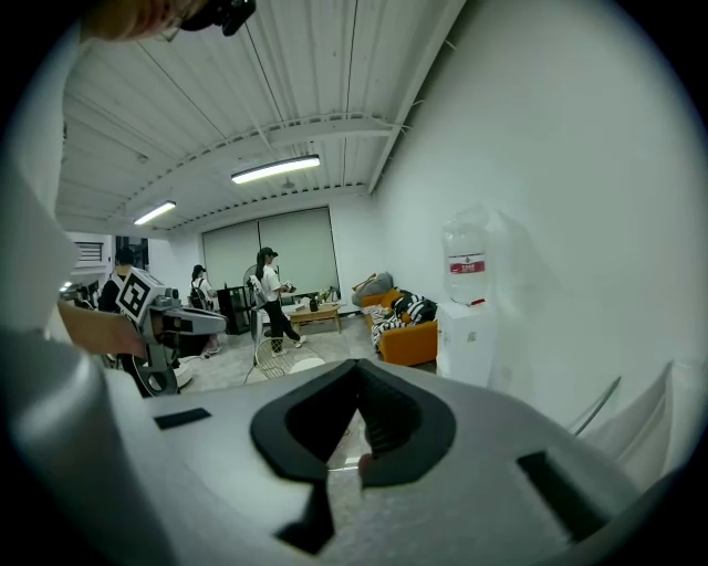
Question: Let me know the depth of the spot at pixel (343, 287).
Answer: Roughly 382 centimeters from the viewpoint.

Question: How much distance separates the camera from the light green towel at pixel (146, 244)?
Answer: I'd need a view that shows the light green towel, and this one doesn't.

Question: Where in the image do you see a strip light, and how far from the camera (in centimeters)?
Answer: (277, 169), 186 centimeters

